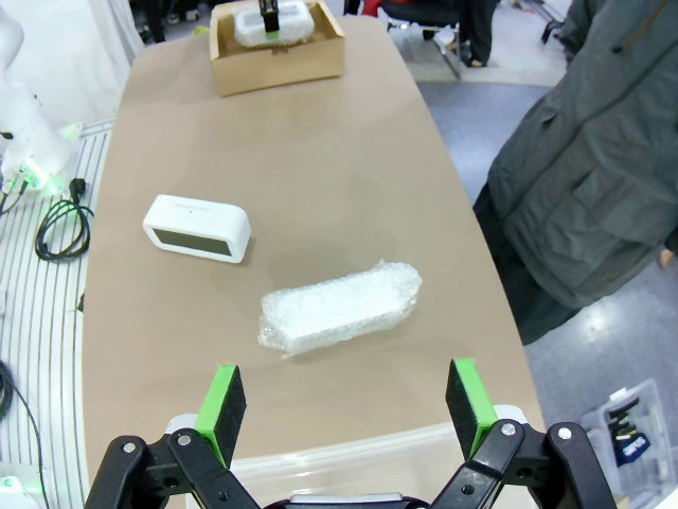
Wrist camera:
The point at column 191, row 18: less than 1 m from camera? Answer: No
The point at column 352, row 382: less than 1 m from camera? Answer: Yes
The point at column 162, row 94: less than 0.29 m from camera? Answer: No
